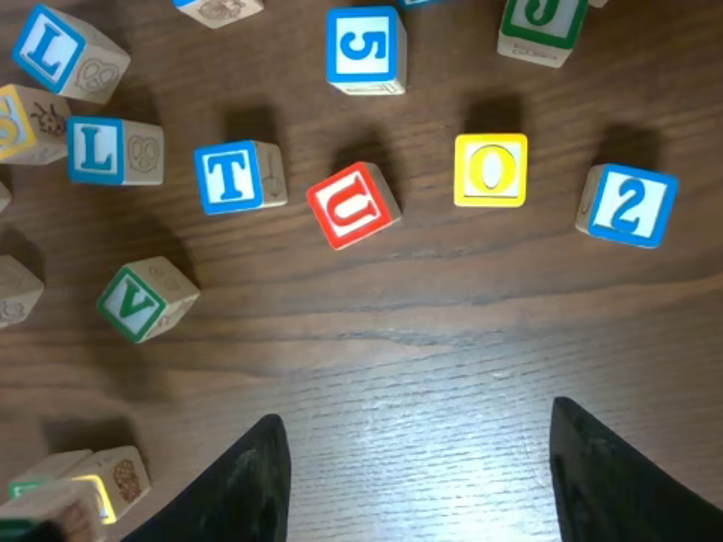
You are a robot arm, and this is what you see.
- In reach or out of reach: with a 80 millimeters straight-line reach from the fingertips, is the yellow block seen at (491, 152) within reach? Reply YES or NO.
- NO
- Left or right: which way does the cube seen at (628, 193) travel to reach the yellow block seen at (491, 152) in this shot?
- left
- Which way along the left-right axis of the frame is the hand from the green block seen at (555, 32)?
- left
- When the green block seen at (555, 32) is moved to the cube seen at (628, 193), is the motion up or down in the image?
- down
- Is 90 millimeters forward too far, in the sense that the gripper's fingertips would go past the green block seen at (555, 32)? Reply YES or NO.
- NO
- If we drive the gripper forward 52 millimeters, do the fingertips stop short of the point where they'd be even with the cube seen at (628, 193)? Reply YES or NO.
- YES
